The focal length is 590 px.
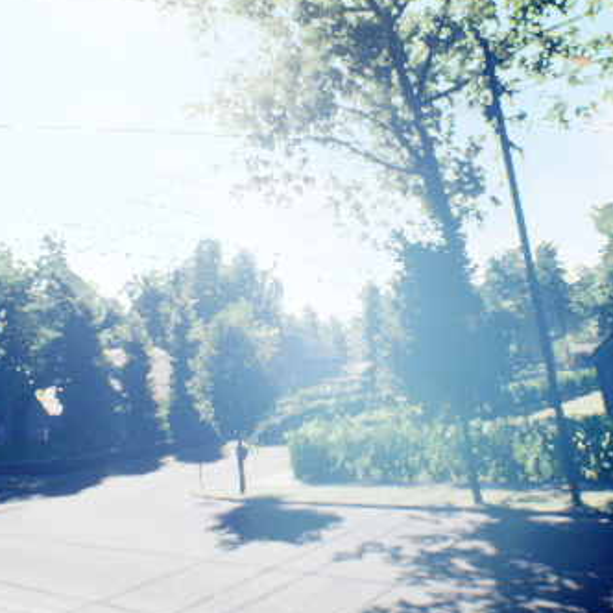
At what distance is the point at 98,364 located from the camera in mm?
36356

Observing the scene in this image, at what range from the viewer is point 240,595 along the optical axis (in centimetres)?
1066

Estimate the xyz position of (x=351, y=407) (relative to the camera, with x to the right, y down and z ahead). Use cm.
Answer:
(414, 934, 5791)

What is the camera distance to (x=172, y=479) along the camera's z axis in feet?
86.8

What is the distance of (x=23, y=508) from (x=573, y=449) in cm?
1898

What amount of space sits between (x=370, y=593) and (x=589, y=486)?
887cm

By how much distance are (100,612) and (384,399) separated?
54.4 meters

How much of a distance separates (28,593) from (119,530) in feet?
16.6

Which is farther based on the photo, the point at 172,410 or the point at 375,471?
the point at 172,410

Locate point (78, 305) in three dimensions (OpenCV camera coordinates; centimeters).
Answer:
(-1408, -16, 3569)

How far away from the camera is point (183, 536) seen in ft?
50.7

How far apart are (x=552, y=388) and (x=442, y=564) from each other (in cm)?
551

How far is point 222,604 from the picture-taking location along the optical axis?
10284mm

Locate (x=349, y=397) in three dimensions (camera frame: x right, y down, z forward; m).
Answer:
(4.02, 8.58, 58.62)

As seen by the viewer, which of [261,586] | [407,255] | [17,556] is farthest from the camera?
[407,255]

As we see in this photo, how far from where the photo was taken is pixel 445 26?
17550 mm

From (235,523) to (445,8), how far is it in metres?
16.7

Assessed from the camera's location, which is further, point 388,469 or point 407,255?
point 388,469

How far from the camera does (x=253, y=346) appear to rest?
20.6 meters

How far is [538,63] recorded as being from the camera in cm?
2013

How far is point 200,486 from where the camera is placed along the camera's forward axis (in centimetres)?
2286

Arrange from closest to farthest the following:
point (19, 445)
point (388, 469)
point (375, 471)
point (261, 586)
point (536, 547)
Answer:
point (261, 586), point (536, 547), point (388, 469), point (375, 471), point (19, 445)

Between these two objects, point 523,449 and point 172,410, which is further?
point 172,410
